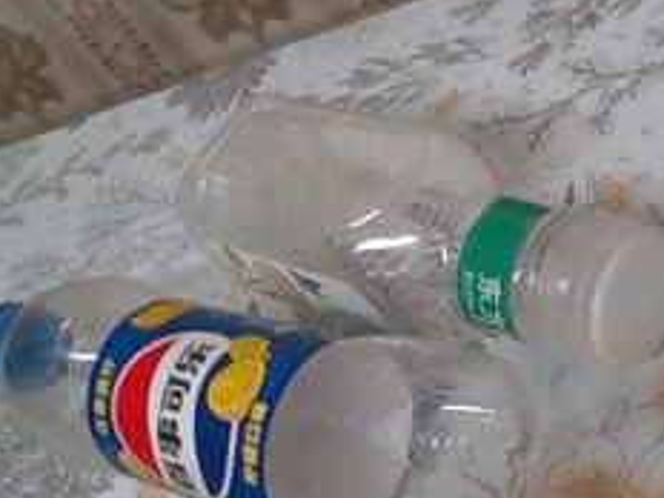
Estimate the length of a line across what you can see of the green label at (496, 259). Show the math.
Physical size ≈ 3.5 cm
Endpoints: (480, 324), (513, 199)
Size in pixels = √((513 - 480)² + (324 - 199)²) = 129 px
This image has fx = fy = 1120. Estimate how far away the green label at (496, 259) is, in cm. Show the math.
Depth = focal length × physical size / size in pixels = 1120 × 3.5 / 129 = 30.4 cm
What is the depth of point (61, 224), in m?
0.50
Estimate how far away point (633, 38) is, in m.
0.40
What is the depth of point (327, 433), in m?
0.27
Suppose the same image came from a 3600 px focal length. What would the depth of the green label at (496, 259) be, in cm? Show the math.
Depth = focal length × physical size / size in pixels = 3600 × 3.5 / 129 = 97.7 cm
